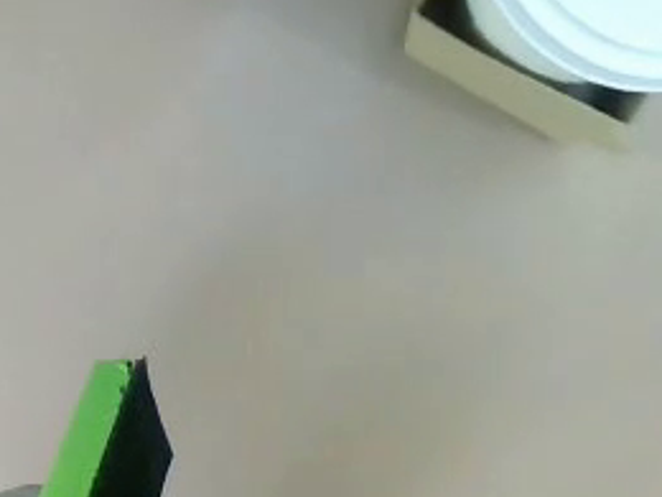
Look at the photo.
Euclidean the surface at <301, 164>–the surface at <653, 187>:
15.5 cm
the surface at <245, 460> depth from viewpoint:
39.7 cm
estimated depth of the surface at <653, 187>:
39.2 cm
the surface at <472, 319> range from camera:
39.4 cm
